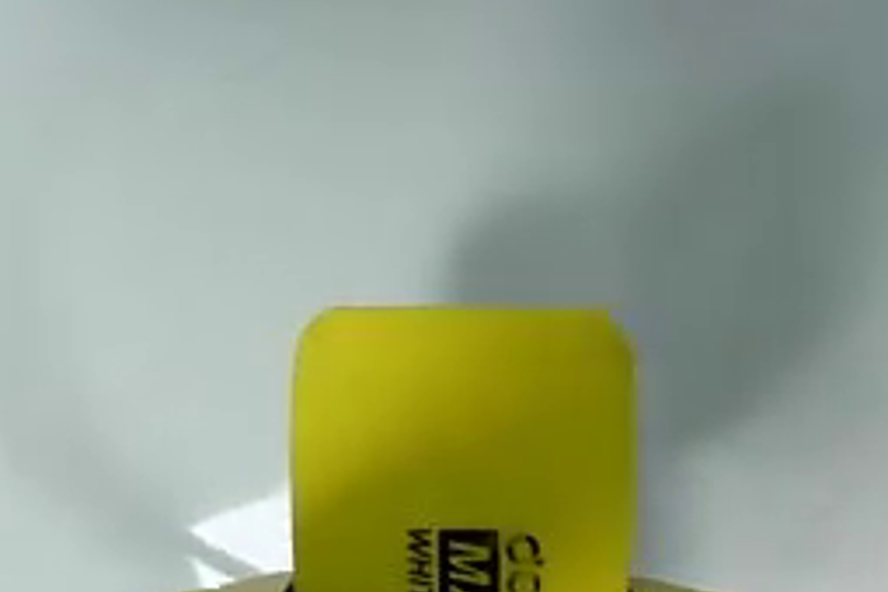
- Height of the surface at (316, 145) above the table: 0 cm.
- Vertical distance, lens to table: 18 cm.
